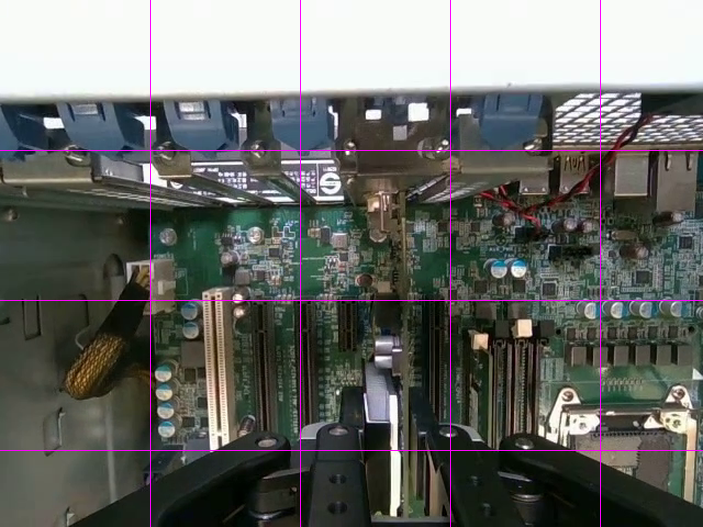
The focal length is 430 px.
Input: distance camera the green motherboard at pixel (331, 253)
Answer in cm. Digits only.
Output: 20.7
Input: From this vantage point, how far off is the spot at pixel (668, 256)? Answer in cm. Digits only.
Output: 20.7
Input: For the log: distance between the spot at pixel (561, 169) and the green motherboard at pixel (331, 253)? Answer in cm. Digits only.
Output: 10.9
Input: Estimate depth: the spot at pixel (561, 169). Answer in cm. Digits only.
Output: 18.7
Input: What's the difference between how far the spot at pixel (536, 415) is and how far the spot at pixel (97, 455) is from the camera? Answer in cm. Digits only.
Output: 3.5
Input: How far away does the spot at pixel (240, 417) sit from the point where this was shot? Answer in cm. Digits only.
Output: 21.2
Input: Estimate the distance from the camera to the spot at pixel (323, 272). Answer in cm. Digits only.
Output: 20.7
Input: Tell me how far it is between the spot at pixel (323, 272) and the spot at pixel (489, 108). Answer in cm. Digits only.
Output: 13.6
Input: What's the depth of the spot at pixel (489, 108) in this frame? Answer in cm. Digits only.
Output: 8.1
